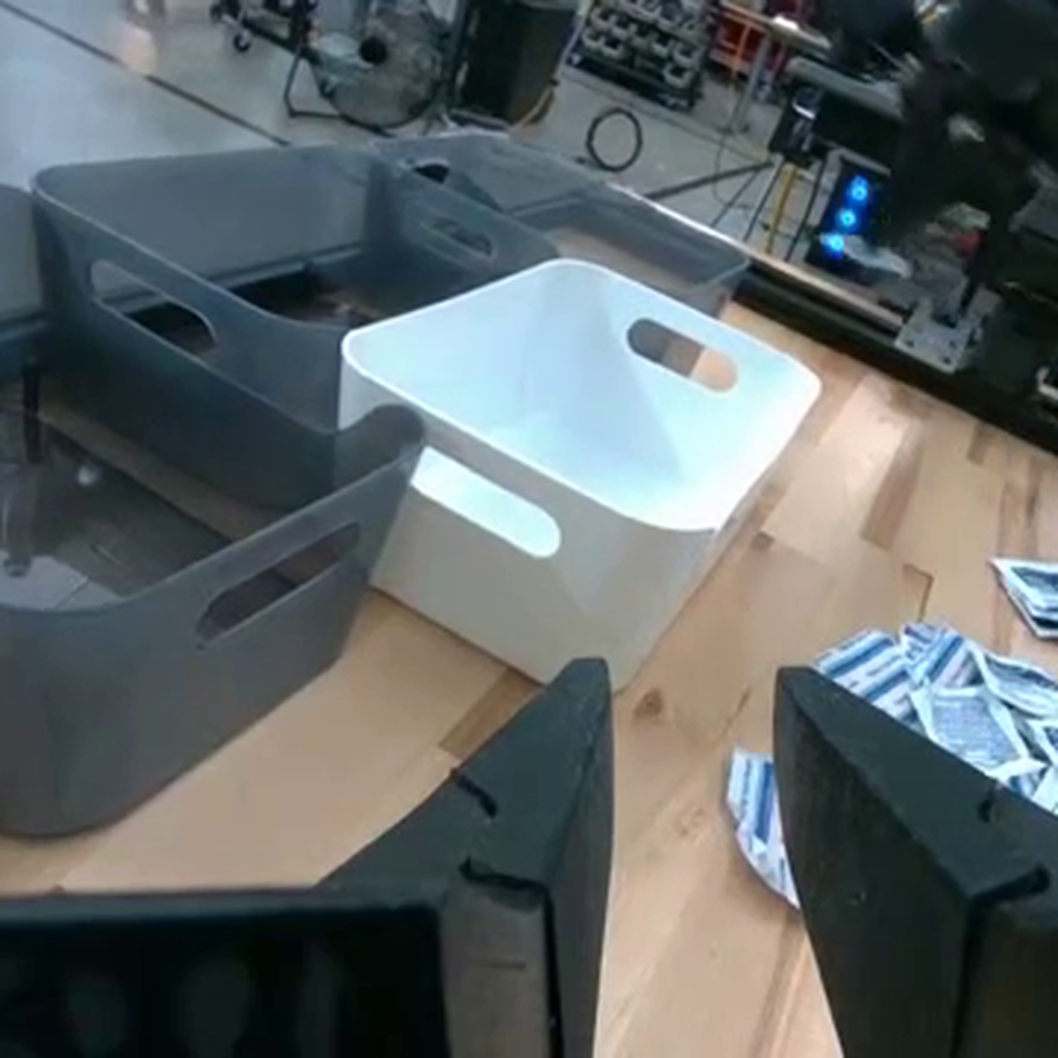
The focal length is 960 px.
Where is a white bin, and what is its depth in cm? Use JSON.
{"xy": [598, 459], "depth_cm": 47.8}
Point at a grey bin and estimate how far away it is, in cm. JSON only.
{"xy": [16, 530], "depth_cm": 33.7}
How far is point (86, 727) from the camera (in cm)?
22.7
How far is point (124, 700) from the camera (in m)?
0.23
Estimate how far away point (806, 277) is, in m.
0.81
